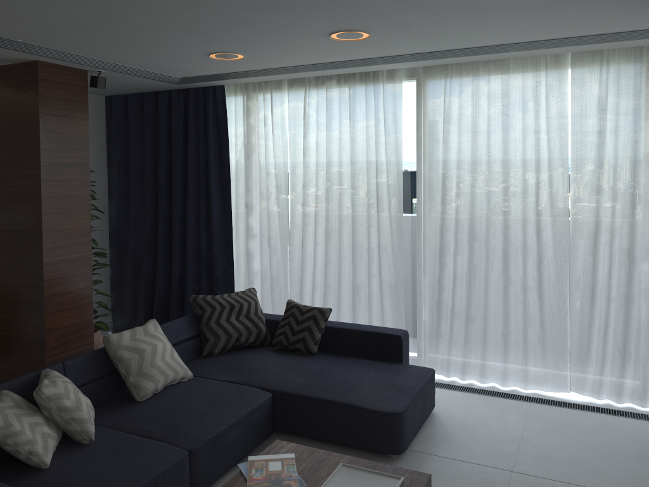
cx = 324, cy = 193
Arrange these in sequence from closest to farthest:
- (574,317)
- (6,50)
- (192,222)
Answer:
1. (6,50)
2. (574,317)
3. (192,222)

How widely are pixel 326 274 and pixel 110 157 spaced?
2.79 metres

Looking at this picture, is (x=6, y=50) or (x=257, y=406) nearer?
(x=257, y=406)

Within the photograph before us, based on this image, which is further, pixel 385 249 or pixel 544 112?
pixel 385 249

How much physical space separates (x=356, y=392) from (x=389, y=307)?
55.0 inches

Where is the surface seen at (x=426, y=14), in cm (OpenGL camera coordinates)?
(56, 97, -305)

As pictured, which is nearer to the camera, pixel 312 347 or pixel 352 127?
pixel 312 347

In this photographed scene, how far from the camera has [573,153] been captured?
4.12m

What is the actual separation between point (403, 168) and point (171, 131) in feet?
8.10

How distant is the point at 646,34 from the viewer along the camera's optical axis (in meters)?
3.52

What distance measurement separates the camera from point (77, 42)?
361cm

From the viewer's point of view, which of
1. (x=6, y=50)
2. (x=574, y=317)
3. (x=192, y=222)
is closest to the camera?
(x=6, y=50)

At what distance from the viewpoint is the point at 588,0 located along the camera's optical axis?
2.82 metres

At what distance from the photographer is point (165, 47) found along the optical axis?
12.4 ft

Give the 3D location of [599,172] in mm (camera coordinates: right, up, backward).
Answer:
(1966, 152, -3997)

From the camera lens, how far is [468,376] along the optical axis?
451 centimetres

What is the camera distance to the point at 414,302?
4.84 meters

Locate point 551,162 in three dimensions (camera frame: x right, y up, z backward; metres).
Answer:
(1.70, 0.24, -4.18)

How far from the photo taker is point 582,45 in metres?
3.80

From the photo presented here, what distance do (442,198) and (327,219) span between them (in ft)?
3.50

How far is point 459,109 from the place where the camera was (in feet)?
14.6

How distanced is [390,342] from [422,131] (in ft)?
5.79

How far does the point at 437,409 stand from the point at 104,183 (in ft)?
13.6
